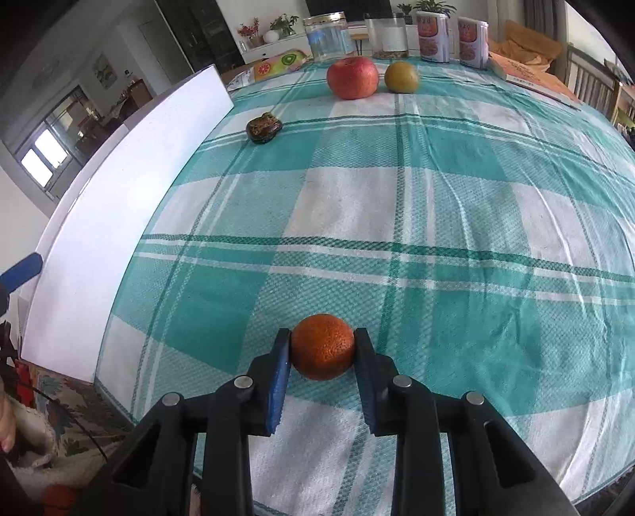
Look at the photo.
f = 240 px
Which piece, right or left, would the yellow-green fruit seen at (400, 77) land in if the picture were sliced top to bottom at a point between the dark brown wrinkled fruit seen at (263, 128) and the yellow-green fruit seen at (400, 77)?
right
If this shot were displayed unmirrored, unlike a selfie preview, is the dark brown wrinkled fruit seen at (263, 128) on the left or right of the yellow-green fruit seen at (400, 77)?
left
